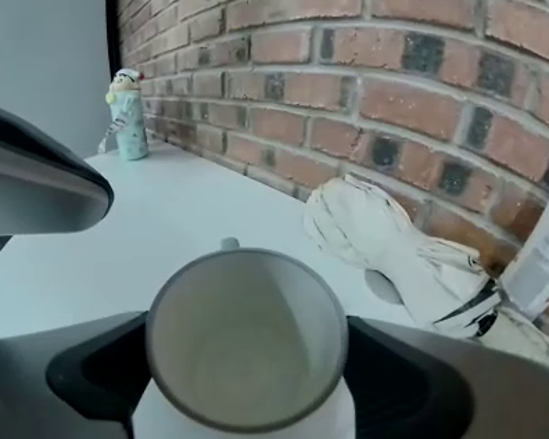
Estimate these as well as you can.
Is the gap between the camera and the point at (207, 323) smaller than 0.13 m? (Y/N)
Y
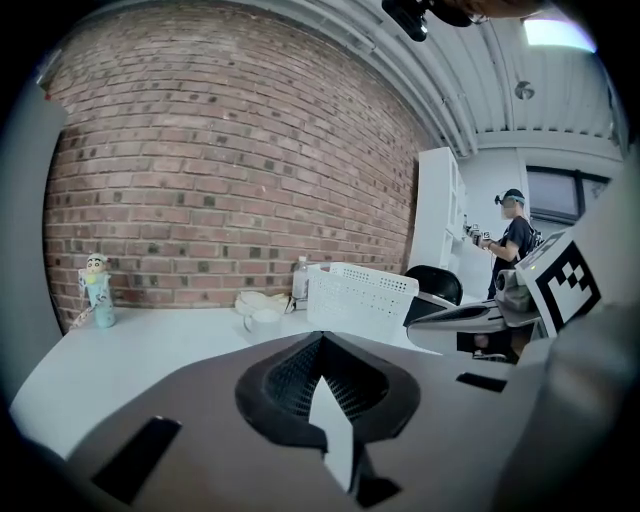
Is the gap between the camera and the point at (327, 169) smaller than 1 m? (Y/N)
Y
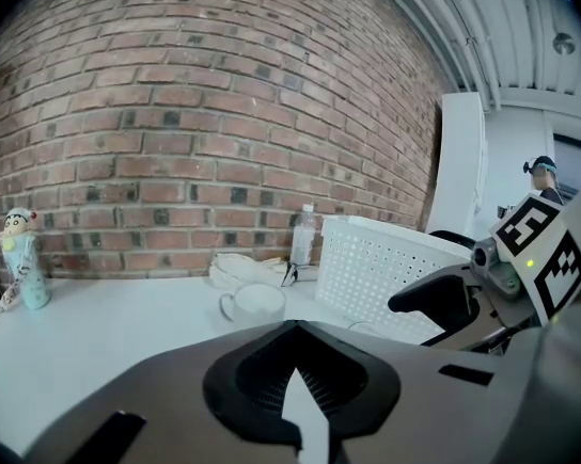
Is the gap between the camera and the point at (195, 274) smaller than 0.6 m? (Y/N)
Y
